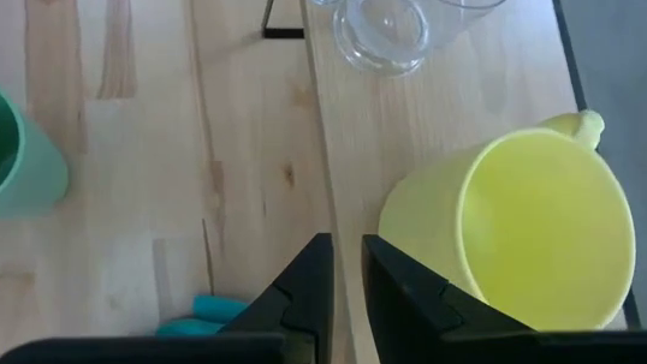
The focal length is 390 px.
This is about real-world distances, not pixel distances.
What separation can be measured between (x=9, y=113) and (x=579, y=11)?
2090 mm

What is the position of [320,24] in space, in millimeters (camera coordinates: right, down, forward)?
(-2, -98, 244)

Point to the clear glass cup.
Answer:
(384, 23)

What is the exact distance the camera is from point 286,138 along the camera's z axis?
379 mm

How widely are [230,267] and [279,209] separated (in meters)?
0.068

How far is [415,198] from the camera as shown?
0.619ft

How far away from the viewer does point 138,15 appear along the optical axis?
0.358 meters

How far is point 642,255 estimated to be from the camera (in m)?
1.552

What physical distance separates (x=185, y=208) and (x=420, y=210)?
9.12 inches

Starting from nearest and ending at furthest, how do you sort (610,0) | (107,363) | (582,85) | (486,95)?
(107,363) → (486,95) → (582,85) → (610,0)

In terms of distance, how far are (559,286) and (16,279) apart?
1.214 ft

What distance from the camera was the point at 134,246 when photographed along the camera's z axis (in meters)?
0.327

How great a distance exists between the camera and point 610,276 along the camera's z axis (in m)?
0.165

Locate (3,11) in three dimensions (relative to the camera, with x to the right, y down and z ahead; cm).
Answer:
(-27.4, -14.6, 32.8)

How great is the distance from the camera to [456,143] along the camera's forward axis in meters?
0.255

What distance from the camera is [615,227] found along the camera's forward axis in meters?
0.168

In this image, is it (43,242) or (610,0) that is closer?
(43,242)

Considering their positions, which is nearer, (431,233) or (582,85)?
(431,233)
